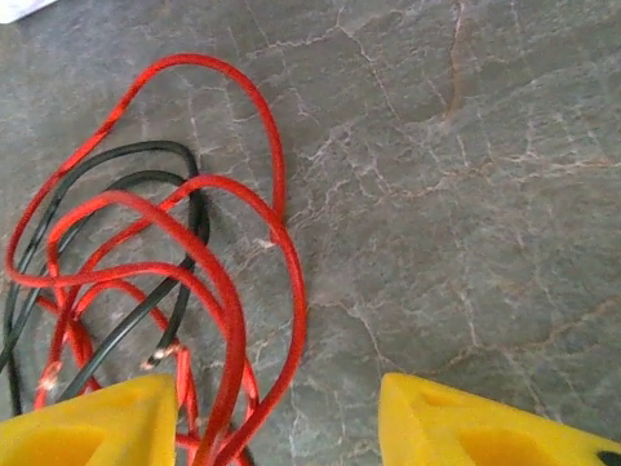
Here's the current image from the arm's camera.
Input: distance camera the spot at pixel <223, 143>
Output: 15 cm
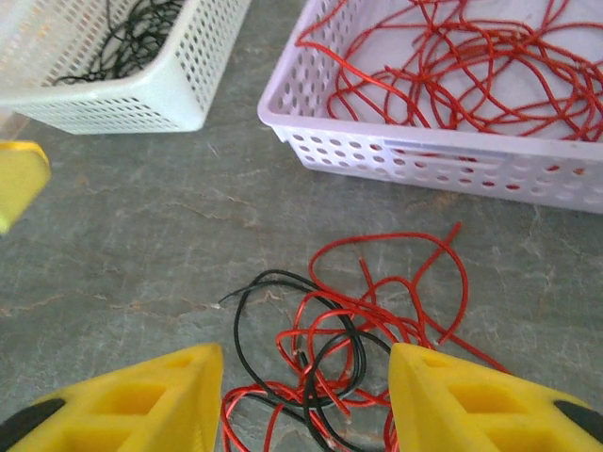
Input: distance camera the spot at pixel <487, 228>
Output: 26 cm
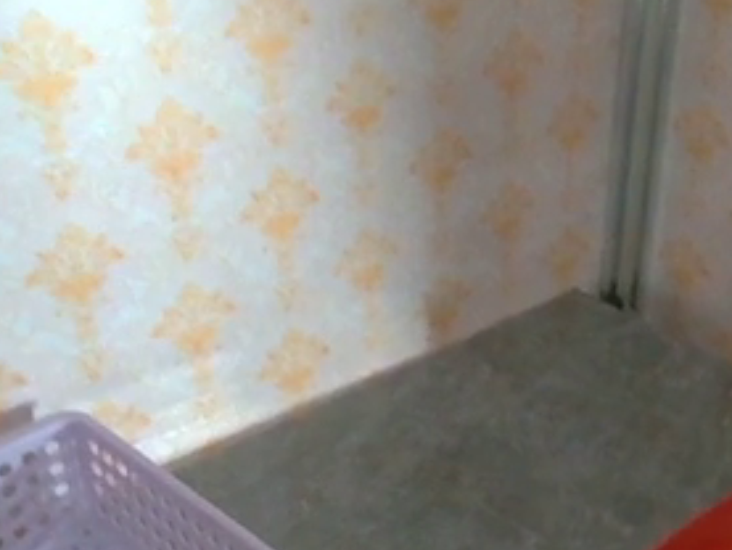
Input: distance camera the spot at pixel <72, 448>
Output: 65 cm
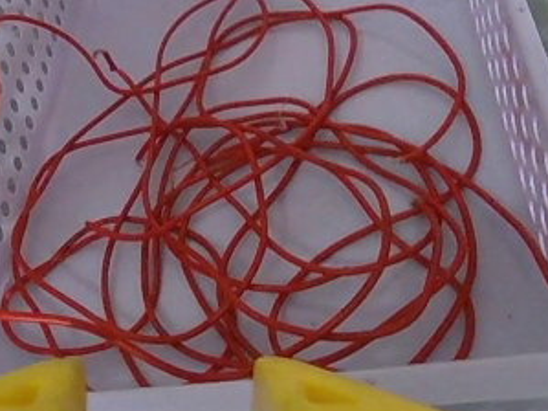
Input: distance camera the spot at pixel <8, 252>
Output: 35 cm
